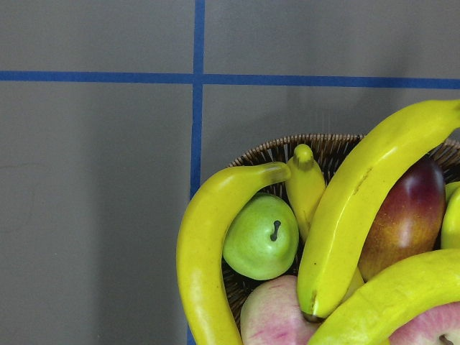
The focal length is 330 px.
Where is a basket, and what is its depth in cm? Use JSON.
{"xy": [329, 147], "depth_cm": 29.9}
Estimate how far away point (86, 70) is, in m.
0.34
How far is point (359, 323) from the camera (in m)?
0.23
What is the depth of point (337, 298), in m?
0.25
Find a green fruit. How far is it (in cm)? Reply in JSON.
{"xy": [261, 244], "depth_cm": 26.5}
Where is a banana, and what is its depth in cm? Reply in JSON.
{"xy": [356, 190], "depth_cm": 26.0}
